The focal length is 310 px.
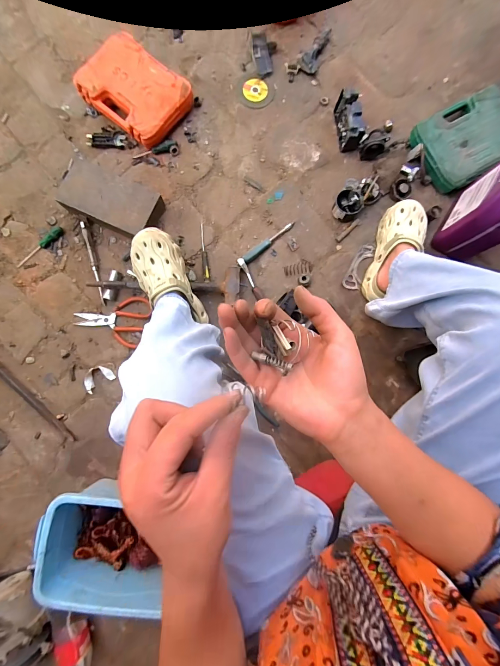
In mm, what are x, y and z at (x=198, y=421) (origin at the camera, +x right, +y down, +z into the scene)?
(-32, 56, 194)

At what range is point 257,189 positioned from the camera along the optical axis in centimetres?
79.7

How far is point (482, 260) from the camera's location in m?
0.804

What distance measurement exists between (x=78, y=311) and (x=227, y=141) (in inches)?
22.65

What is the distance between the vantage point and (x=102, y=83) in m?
0.737

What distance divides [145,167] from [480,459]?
2.958 feet

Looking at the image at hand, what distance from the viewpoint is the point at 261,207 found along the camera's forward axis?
79.4cm

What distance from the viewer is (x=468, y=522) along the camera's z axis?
274mm

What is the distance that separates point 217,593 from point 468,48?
1.256 meters

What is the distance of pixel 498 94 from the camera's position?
756 mm

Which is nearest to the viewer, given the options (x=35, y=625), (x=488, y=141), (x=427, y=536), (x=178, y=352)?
(x=427, y=536)

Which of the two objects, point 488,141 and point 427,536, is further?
point 488,141

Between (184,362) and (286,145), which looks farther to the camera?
(286,145)

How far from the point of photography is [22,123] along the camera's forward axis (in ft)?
2.556

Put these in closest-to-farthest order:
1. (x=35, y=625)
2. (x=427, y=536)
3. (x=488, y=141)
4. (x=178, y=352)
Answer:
(x=427, y=536)
(x=178, y=352)
(x=35, y=625)
(x=488, y=141)

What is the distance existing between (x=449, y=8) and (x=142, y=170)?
2.978ft

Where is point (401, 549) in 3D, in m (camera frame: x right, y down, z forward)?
(0.145, 0.207, 0.296)

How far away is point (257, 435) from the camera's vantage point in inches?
13.12

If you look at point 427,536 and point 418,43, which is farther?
point 418,43

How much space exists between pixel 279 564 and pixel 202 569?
0.671 ft

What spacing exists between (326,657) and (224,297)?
2.066 ft

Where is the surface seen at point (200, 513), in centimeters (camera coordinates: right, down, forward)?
(-3.1, 11.2, 19.2)

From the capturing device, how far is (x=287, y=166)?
0.796m
